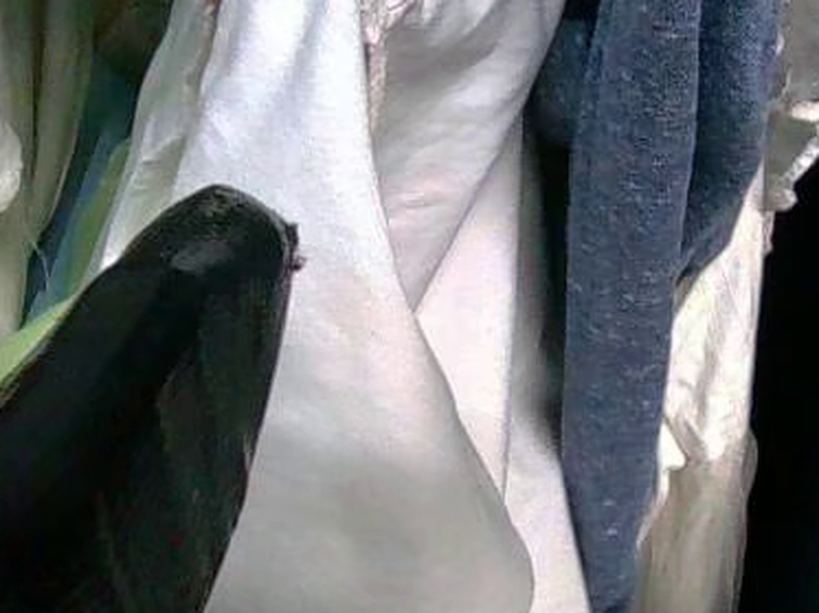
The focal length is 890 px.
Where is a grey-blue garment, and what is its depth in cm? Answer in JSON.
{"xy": [666, 95], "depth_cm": 16.8}
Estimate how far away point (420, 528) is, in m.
0.14
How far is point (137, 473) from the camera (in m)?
0.06
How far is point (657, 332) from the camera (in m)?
0.21
